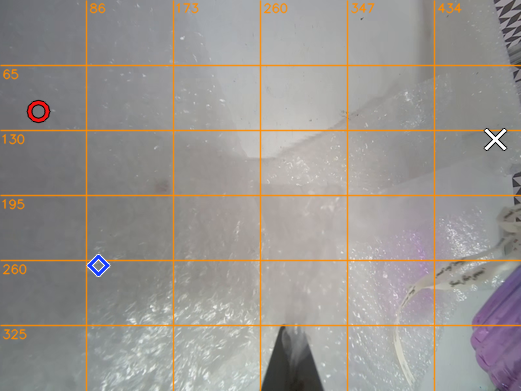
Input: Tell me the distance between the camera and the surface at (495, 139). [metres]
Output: 0.280 m
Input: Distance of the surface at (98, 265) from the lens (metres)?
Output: 0.124 m
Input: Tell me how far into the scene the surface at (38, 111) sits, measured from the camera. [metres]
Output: 0.121 m
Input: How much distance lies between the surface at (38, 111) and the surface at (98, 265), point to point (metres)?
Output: 0.081 m
